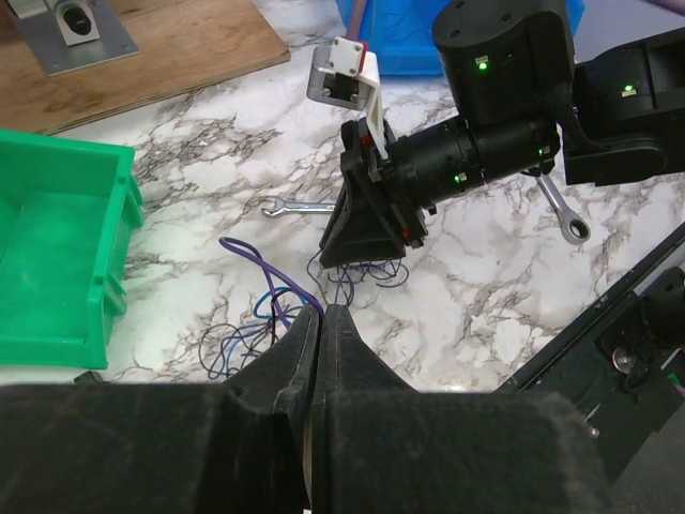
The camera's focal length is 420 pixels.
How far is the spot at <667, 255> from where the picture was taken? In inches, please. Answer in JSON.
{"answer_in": 22.9}
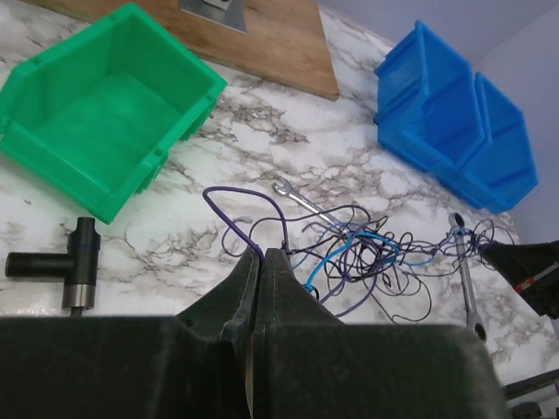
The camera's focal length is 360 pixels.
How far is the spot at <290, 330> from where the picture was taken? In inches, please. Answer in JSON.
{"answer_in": 1.3}
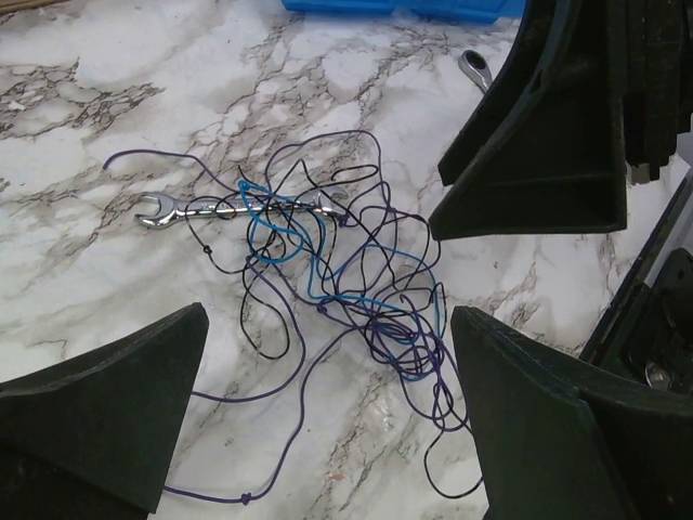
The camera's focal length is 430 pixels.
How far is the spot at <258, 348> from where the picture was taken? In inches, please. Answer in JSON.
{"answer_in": 10.4}
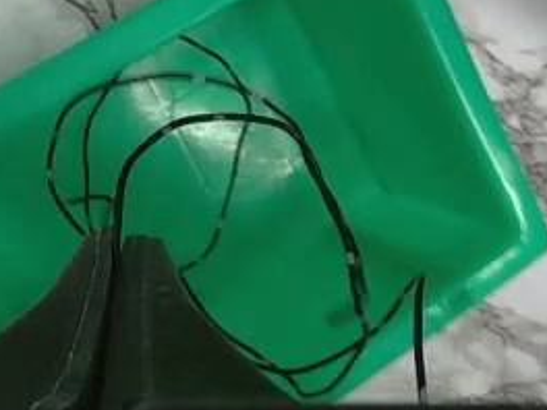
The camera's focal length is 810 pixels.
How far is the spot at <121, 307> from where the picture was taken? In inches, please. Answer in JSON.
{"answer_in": 4.1}
